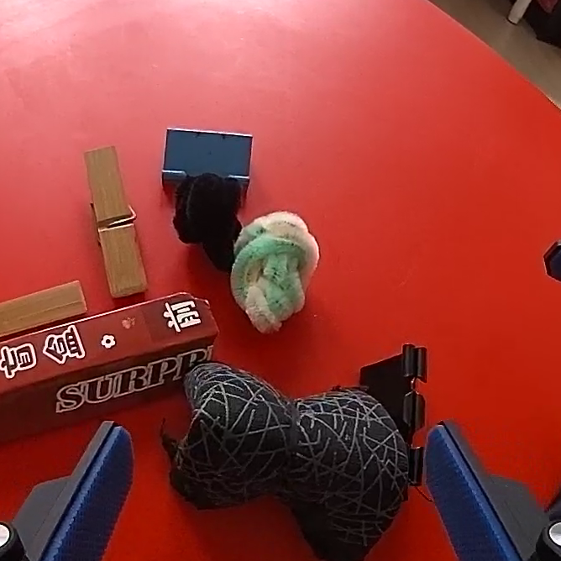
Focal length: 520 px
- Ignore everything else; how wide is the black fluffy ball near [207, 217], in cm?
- 2.2 cm.
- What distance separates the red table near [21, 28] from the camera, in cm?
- 21.9 cm.
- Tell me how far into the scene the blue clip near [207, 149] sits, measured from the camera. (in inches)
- 7.1 in.
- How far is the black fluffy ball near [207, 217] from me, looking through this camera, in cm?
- 15.7 cm.
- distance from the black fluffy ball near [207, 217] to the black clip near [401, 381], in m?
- 0.076 m.
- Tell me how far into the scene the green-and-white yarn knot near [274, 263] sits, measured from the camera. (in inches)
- 6.1 in.
